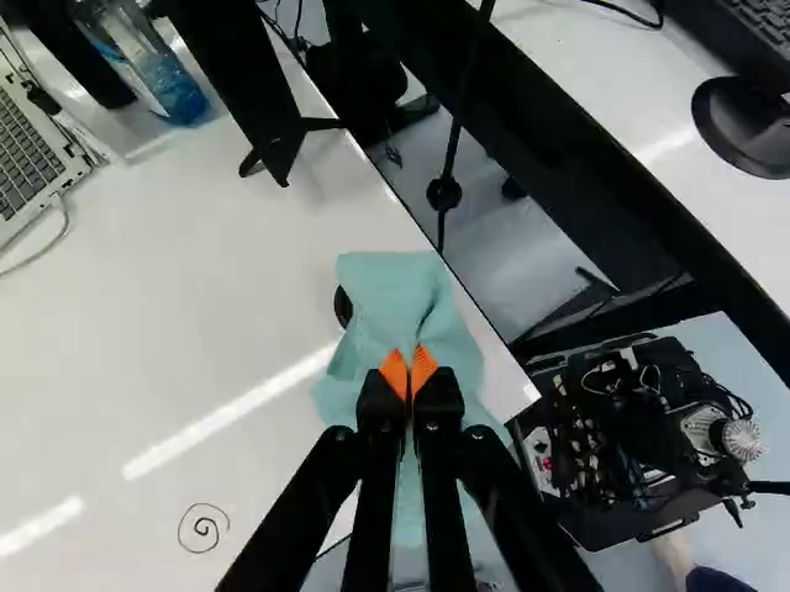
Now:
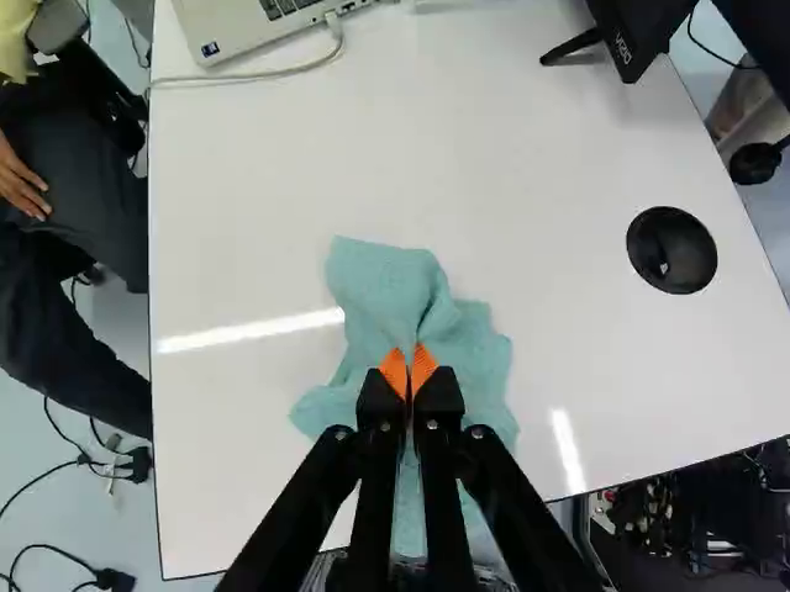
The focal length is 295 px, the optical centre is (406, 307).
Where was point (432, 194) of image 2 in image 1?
[165, 326]
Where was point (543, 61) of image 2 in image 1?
[242, 173]
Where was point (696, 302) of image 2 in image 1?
hidden
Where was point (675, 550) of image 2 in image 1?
[617, 493]
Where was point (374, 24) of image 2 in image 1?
[94, 189]
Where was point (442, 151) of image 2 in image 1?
[168, 284]
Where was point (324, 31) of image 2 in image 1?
[51, 213]
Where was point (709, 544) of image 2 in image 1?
[645, 476]
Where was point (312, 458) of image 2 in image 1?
on the gripper
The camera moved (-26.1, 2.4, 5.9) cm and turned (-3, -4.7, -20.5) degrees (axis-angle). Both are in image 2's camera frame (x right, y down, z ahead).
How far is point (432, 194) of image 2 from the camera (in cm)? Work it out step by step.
Match in image 1: (165, 326)
Lens distortion: small
With the camera's turn undone = (165, 326) rotated by (3, 4.7, 20.5) degrees = (212, 233)
Shift in x = 212 - 432 = -220 px
Pixels from centre = 212 - 406 = -194 px
Depth = (focal length * move right - pixels from centre * move ahead) / shift = (295 * (-26.1) - (-194) * 5.9) / (-220) = (-7699.5 - (-1144.6)) / (-220) = -6554.9 / (-220) = 29.8 cm
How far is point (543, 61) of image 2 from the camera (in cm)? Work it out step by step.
Match in image 1: (242, 173)
Lens distortion: small
With the camera's turn undone = (242, 173) rotated by (3, 4.7, 20.5) degrees = (326, 114)
Shift in x = 326 - 543 = -217 px
Pixels from centre = 326 - 406 = -80 px
Depth = (focal length * move right - pixels from centre * move ahead) / shift = (295 * (-26.1) - (-80) * 5.9) / (-217) = (-7699.5 - (-472)) / (-217) = -7227.5 / (-217) = 33.3 cm
